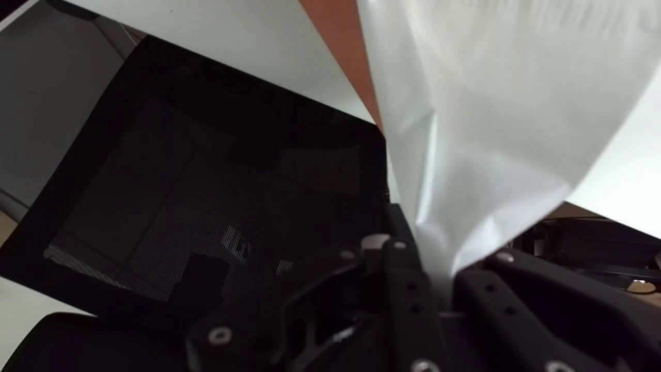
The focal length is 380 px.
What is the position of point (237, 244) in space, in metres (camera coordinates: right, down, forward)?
(-0.141, 0.085, 0.570)

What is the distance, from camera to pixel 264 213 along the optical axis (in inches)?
23.17

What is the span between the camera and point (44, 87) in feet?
3.728

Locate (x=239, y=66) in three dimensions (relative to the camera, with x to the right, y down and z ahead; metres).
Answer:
(-0.108, -0.143, 0.446)

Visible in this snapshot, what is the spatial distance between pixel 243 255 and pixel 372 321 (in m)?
0.494

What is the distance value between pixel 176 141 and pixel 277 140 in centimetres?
15.8

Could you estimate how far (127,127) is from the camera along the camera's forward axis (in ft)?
1.915

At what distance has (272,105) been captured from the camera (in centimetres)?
61.9

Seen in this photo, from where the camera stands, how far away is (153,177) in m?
0.583

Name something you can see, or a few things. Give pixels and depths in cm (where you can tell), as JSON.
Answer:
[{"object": "box", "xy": [346, 51], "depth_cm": 24.3}, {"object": "tissue", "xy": [495, 113]}]

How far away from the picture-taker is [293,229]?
57.9 cm

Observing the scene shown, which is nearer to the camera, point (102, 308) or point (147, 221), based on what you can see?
point (102, 308)

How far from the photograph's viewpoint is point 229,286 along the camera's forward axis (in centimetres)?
54.3

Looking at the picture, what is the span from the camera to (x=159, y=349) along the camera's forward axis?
453 millimetres

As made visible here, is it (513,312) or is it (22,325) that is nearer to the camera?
(513,312)

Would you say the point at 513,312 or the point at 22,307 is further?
the point at 22,307

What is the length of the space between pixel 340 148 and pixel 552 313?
0.508m

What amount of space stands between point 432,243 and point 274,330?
0.060 metres
